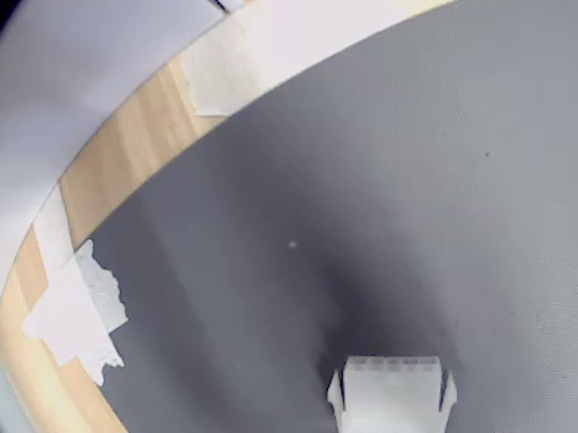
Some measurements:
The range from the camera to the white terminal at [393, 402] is 84 mm.
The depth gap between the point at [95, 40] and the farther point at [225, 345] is 34 mm.
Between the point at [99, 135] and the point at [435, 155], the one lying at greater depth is the point at [99, 135].
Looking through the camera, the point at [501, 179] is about 85 mm away.
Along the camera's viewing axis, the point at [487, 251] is 87 mm out.
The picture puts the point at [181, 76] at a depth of 105 mm.
